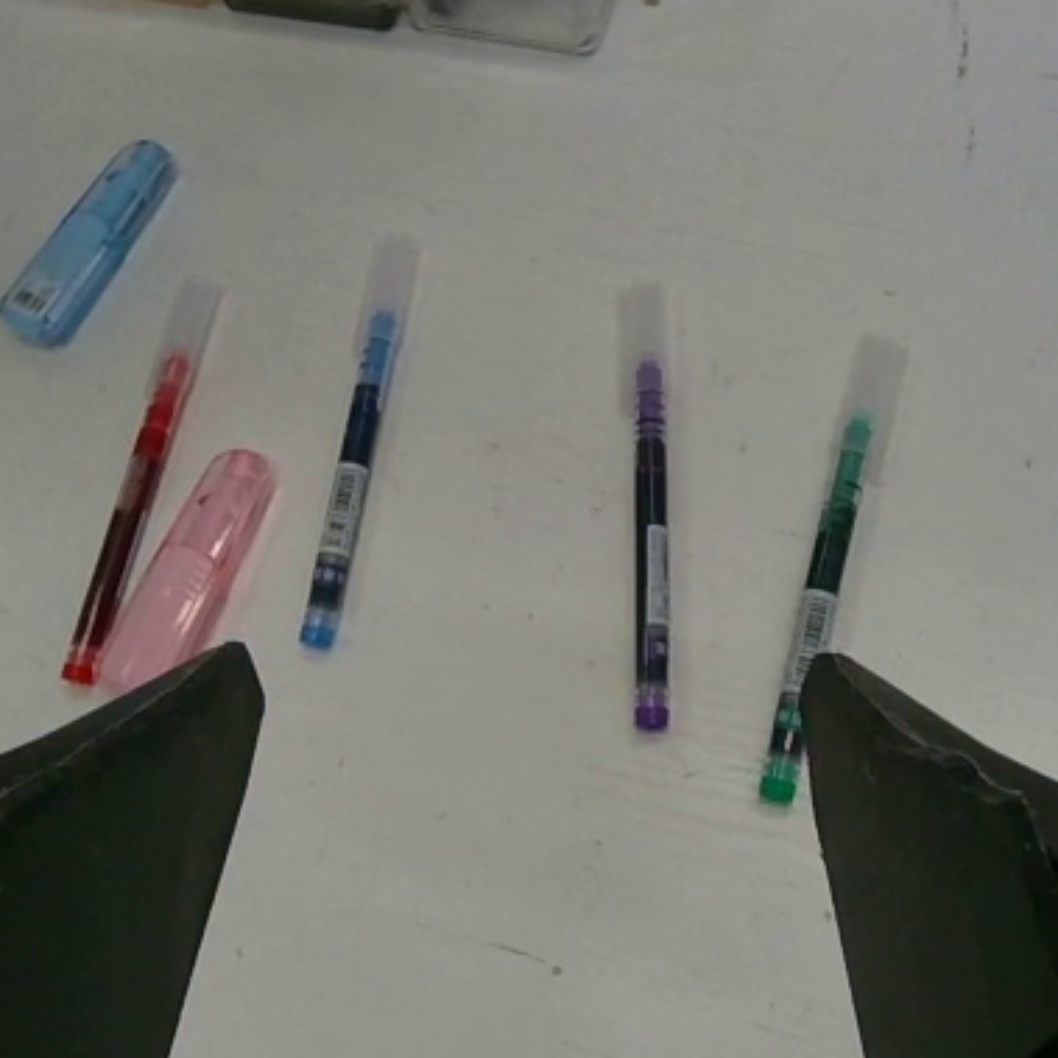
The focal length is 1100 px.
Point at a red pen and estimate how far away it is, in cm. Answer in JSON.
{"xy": [196, 302], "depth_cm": 38.1}
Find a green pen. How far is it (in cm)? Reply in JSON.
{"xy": [816, 609], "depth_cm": 30.5}
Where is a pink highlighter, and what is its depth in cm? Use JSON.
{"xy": [166, 623], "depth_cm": 33.1}
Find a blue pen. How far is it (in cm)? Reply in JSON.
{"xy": [395, 255], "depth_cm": 37.5}
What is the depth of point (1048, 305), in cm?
33.0
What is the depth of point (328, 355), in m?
0.366
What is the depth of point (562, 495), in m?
0.336
